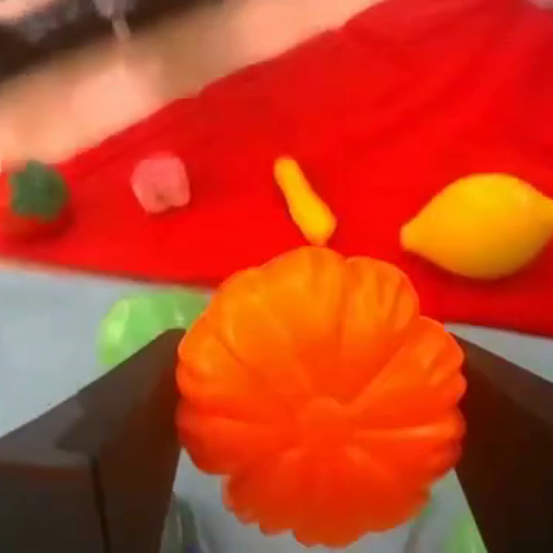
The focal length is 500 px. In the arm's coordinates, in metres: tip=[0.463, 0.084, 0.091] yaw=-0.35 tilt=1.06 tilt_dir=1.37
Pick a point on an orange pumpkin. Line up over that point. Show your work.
Orange pumpkin: pixel (317, 390)
Where the gripper would land: (321, 361)
Error right in the image ≈ 0.002 m
Error up in the image ≈ -0.017 m
Image right, in the arm's axes = (cos(yaw), sin(yaw)) = (cos(-0.35), sin(-0.35)) = (0.939, -0.343)
Image up, in the arm's axes = (-sin(yaw), cos(yaw)) = (0.343, 0.939)
Move = error right × image right + error up × image up = 0.002 × (0.939, -0.343) + (-0.017) × (0.343, 0.939) = (-0.004, -0.017) m
Goal = tip + move = (0.463, 0.084) + (-0.004, -0.017) = (0.459, 0.067) m
Length of the move = √((-0.004)² + (-0.017)²) = 0.017 m
Lined up already (within 0.02 m)? 0.017 < 0.02, so yes
